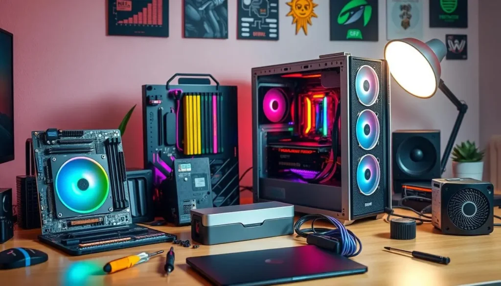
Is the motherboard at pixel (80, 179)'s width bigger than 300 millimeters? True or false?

False

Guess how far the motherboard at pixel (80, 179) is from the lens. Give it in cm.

199.0

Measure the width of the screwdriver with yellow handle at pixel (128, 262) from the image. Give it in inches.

0.9

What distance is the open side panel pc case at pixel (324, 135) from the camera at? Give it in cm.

225.4

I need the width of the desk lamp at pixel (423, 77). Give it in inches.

5.9

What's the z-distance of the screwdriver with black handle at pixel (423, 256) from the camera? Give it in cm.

173.9

